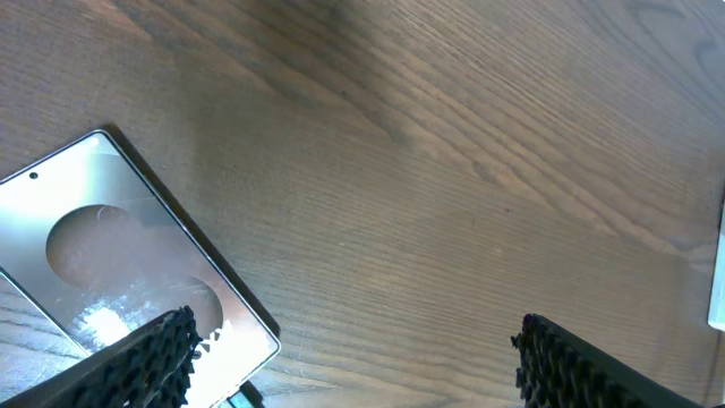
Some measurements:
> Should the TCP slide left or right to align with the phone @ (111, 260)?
Left.
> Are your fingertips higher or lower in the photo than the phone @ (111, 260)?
Lower.
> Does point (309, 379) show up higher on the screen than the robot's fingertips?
No.
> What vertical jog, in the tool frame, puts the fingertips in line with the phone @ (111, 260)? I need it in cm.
4.3 centimetres down.
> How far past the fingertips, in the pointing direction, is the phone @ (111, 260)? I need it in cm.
9.5 centimetres.
